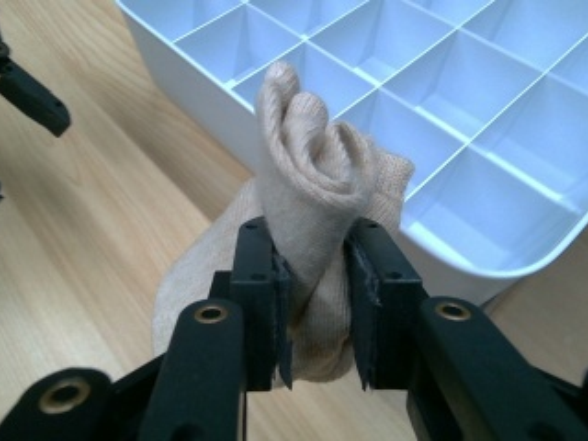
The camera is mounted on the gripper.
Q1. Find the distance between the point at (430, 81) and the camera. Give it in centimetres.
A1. Approximately 29.1 centimetres.

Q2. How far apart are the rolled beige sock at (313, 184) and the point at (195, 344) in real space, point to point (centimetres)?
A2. Close to 3.5 centimetres.

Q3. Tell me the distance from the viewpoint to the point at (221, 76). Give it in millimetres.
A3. Somewhere near 310 millimetres.

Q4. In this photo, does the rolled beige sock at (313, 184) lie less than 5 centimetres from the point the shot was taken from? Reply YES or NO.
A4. NO

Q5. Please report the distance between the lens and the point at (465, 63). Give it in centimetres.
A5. 27.6 centimetres from the camera.

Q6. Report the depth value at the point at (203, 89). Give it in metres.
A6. Around 0.233 metres.

